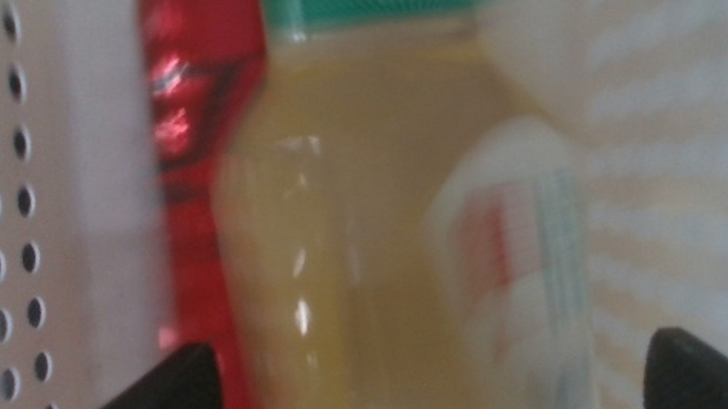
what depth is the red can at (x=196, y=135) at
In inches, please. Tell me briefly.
The distance between the lens and the red can at (x=196, y=135) is 8.1 in.

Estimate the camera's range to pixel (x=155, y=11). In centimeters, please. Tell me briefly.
The camera sees pixel (x=155, y=11) at a depth of 20.7 cm.

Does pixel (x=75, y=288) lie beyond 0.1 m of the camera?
Yes.

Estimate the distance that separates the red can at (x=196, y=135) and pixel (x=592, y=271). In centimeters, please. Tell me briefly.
The red can at (x=196, y=135) and pixel (x=592, y=271) sit about 13.8 cm from each other.

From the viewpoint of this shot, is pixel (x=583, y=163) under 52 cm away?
Yes.

